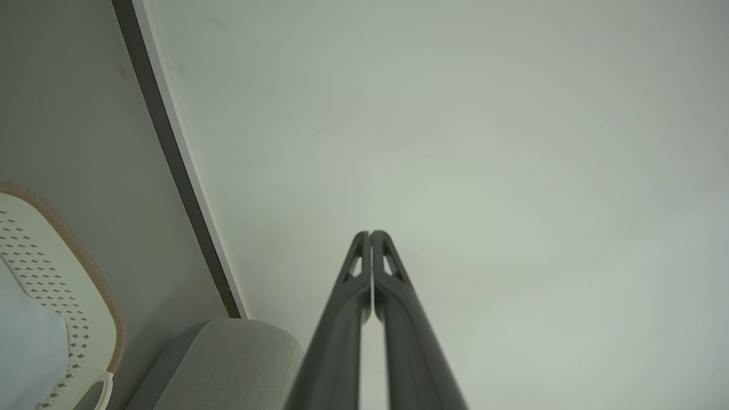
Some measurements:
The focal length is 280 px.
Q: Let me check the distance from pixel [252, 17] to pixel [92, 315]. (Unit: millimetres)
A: 554 mm
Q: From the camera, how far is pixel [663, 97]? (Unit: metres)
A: 0.541 m
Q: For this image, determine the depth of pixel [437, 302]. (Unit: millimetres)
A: 886 mm
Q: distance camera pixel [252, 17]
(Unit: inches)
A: 19.6 in
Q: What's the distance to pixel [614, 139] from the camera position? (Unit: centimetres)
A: 59.4 cm
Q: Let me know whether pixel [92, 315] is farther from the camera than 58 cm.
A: No
